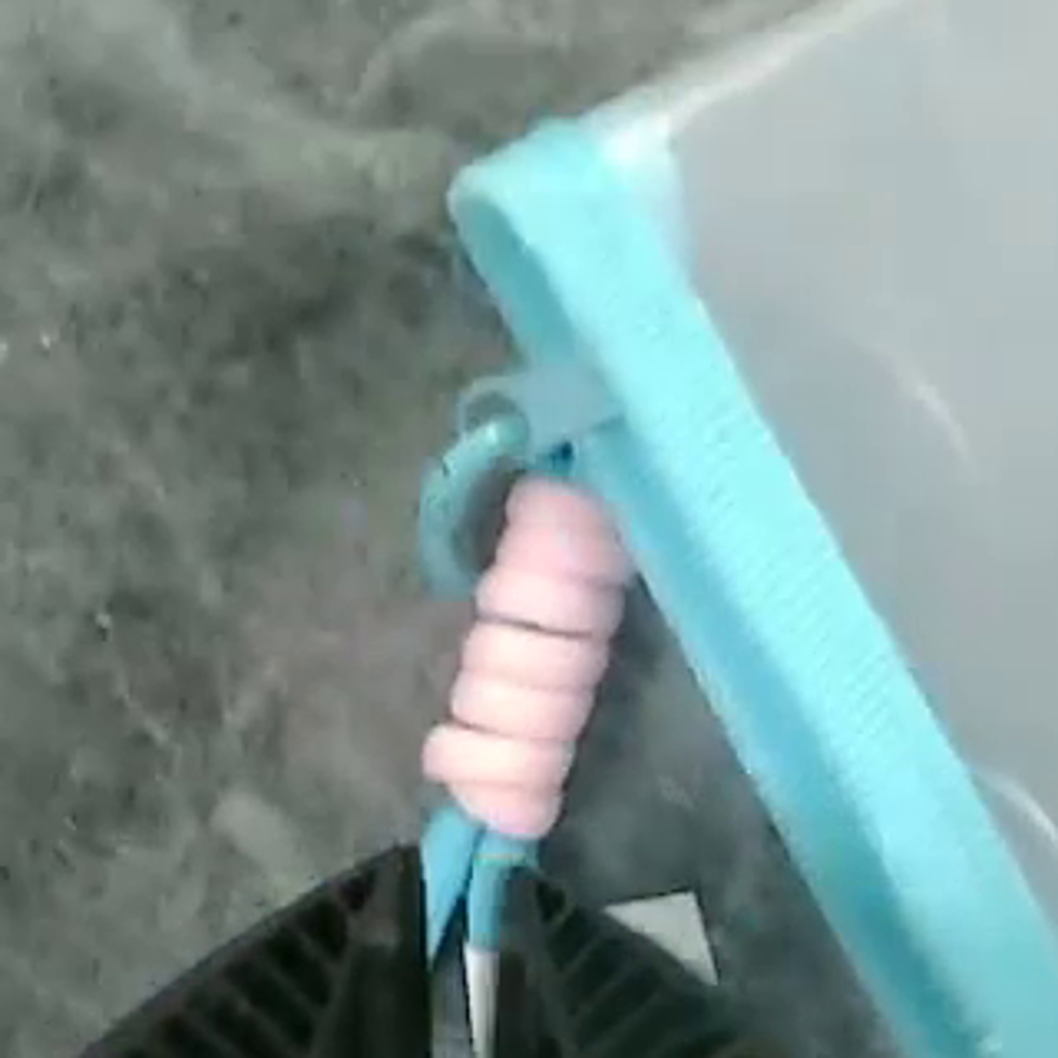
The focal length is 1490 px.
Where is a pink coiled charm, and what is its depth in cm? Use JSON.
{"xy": [550, 593], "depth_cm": 14.0}
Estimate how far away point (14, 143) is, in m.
0.163
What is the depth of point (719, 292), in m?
0.163
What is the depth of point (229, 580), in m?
0.166
